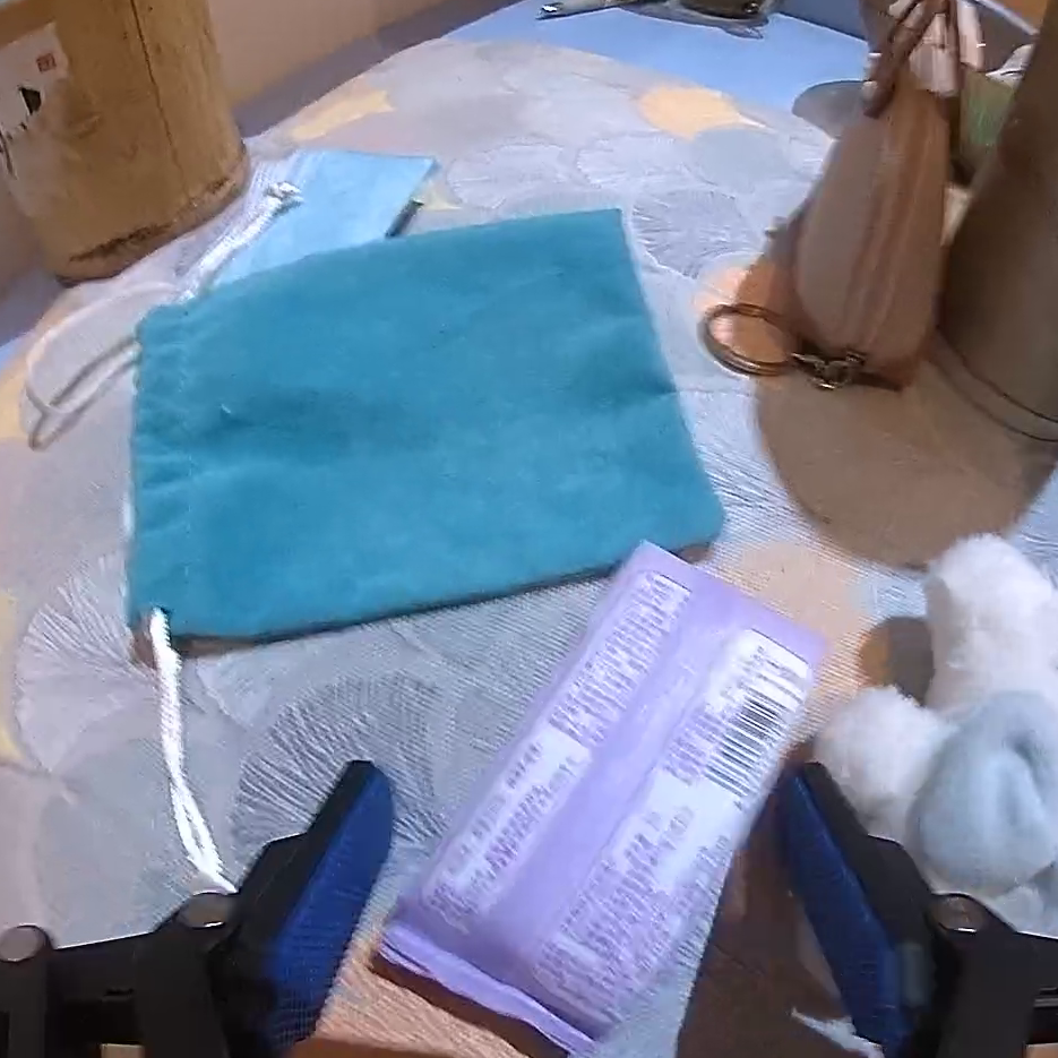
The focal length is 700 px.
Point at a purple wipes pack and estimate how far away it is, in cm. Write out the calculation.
Position in the image: (596, 839)
Edges: (514, 737), (724, 878)
Size in the image = √((724 − 514)² + (878 − 737)²) = 253 px
True size ≈ 4.0 cm
Distance from the camera = focal length × true size / size in the image = 700 × 4.0 / 253 = 11.1 cm
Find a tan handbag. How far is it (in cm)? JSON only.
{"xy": [854, 314], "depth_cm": 14.8}
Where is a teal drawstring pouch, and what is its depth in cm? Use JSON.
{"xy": [452, 415], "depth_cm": 14.7}
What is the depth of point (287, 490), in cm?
13.6
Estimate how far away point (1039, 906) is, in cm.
8.5
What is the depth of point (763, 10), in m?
0.338
